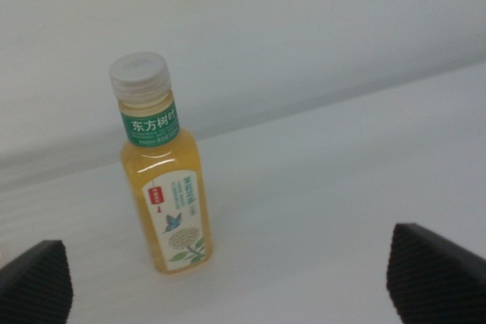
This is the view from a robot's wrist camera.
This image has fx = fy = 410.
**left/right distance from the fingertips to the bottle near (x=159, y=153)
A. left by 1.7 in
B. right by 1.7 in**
A

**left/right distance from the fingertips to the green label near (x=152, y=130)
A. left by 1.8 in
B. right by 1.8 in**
A

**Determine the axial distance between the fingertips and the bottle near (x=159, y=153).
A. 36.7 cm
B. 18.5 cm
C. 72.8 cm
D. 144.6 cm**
B

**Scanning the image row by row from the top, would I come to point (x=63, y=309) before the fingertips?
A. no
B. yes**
A

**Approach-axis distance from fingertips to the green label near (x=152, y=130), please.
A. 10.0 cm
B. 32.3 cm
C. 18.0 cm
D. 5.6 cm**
C

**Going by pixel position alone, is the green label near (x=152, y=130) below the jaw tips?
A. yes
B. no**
B

